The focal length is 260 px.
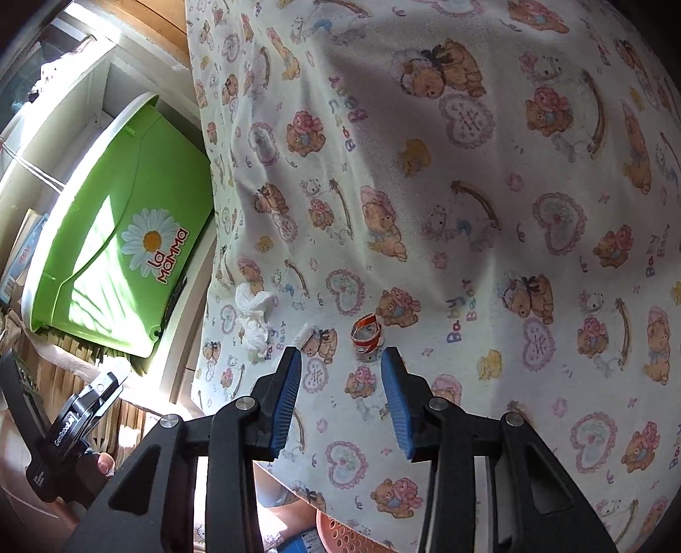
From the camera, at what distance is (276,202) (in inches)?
7.66

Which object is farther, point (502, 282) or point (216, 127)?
point (216, 127)

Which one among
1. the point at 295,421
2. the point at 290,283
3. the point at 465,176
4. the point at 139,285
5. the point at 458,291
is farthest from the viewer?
the point at 139,285

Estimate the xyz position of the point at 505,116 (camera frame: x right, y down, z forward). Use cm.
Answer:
(7.4, -7.6, 8.1)

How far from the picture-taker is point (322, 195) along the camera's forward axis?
0.564 feet

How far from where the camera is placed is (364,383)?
0.568 feet

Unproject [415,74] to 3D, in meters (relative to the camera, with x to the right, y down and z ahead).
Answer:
(0.033, -0.094, 0.083)

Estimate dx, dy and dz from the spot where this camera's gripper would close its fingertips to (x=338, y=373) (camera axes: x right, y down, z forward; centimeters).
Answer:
(-0.2, 2.8, 5.9)

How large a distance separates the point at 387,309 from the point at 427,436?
0.403ft

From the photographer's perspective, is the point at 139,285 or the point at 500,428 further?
the point at 139,285

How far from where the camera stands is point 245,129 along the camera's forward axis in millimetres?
172

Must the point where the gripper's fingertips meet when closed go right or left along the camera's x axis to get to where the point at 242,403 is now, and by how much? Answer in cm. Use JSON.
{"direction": "left", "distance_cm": 3.3}

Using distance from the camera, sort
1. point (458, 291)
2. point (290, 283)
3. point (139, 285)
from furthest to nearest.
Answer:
point (139, 285), point (290, 283), point (458, 291)

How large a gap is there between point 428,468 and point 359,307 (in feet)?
0.41

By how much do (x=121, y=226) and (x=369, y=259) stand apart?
1.287ft

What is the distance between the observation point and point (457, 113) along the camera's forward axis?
0.09m

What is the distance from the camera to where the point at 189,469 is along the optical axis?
0.06m

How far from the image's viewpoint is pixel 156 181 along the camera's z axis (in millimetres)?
336

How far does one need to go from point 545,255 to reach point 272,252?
0.713ft

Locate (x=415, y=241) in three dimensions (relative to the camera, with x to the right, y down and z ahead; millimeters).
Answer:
(41, -25, 138)

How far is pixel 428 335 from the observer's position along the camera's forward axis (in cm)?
16.1

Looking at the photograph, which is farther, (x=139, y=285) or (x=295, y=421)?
(x=139, y=285)

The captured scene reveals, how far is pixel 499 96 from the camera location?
0.245 feet

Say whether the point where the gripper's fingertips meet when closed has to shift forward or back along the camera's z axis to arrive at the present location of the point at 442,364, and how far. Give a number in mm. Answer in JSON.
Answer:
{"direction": "forward", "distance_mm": 19}

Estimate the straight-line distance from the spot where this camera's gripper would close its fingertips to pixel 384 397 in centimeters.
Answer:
5.6

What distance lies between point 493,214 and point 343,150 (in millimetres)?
91

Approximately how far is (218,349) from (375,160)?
277 mm
